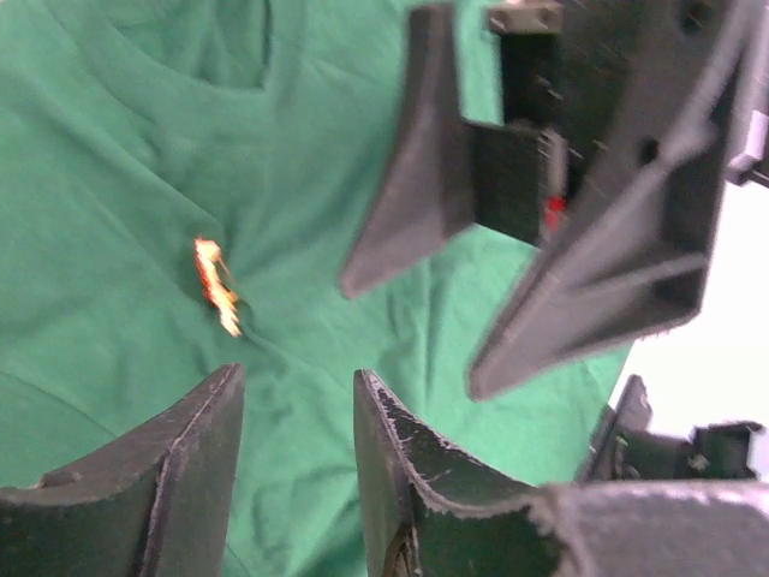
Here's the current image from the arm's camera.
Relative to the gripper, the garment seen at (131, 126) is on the left.
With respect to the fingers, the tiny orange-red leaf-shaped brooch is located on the left.
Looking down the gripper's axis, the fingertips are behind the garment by 127 mm.
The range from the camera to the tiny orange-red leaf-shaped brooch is 250 mm.
